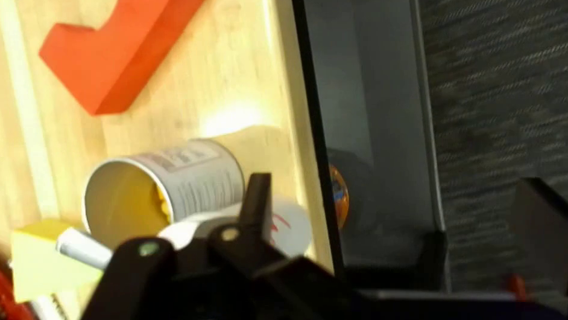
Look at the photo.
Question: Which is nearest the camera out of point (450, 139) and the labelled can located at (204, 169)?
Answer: The labelled can located at (204, 169)

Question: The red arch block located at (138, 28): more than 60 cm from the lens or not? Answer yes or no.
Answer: No

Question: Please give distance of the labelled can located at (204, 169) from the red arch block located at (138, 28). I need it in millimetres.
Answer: 112 mm

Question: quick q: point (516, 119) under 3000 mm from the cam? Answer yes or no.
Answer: Yes

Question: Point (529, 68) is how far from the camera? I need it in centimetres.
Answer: 112.8 cm

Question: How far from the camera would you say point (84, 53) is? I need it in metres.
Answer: 0.344 m

